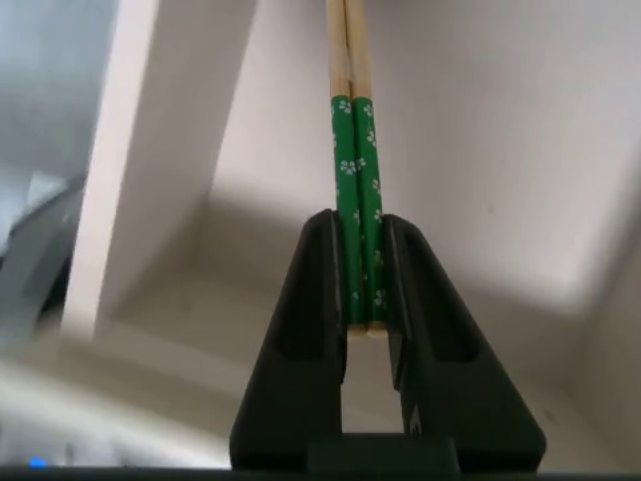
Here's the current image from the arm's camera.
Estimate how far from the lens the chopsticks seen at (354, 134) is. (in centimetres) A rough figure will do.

13 cm

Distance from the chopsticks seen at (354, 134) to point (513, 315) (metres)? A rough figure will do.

0.27 m

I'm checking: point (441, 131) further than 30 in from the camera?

No

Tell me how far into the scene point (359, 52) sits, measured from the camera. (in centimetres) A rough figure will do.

14 cm

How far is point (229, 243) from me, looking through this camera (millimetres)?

351 mm

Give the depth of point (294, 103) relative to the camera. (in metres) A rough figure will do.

0.32 m

